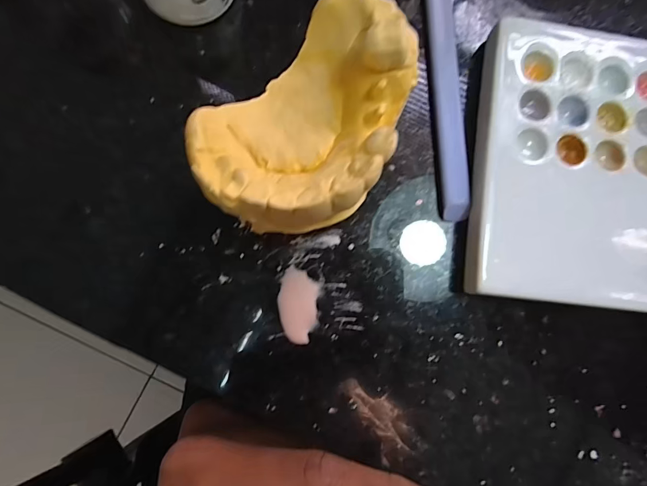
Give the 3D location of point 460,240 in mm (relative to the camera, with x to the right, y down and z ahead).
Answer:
(48, 0, 125)

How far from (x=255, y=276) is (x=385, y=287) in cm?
4.4

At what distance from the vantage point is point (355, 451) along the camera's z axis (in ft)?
0.373

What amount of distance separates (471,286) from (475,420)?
4.6cm

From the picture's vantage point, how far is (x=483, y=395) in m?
0.120

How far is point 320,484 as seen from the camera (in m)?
0.104

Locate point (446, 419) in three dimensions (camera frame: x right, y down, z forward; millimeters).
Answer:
(42, 60, 117)

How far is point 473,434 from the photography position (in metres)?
0.118

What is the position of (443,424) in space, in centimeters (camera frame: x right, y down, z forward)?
(4.1, 6.2, 11.7)

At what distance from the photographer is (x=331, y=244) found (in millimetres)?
122

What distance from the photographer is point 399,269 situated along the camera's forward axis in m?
0.123

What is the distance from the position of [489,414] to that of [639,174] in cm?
9.6

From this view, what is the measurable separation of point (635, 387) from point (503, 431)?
0.168ft

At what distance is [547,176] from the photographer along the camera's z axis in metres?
0.120

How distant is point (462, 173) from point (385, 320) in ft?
0.187

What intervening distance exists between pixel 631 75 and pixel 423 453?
0.482 ft

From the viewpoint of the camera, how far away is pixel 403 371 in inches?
4.66

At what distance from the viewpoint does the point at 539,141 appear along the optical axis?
12.1 cm
